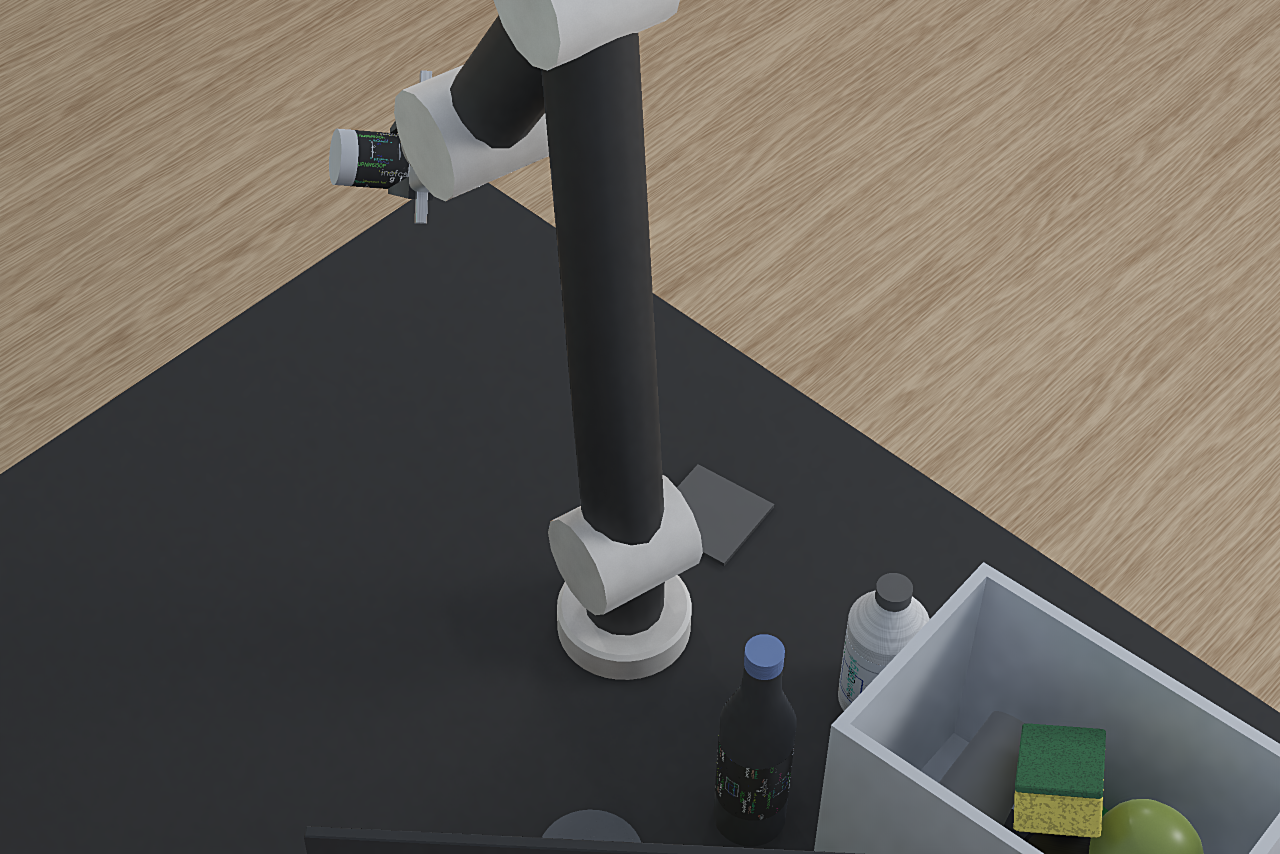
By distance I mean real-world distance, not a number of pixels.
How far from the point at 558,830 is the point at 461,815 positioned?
0.082 meters

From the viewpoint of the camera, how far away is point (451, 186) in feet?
5.516

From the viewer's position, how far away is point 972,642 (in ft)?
5.917

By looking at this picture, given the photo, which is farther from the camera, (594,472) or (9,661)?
(9,661)

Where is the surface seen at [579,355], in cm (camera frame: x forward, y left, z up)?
(170.5, 4.6, 5.5)

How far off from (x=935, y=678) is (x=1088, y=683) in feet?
0.392

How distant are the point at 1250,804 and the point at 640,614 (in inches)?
20.70

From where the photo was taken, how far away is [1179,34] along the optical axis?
3.551m

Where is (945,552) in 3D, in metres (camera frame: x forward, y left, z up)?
(2.035, -0.278, -0.114)

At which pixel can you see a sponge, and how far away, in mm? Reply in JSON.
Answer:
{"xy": [1060, 780], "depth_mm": 1625}

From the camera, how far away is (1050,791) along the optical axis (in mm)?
1615

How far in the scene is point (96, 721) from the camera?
6.238 feet

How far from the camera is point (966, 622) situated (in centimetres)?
175.9

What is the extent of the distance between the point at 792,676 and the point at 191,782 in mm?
519

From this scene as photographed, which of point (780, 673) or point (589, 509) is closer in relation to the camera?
point (780, 673)

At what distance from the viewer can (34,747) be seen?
6.178 ft

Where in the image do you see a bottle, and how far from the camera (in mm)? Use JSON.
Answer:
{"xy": [755, 749], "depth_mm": 1724}

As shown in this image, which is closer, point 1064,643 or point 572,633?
point 1064,643

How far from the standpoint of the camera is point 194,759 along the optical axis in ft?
6.159
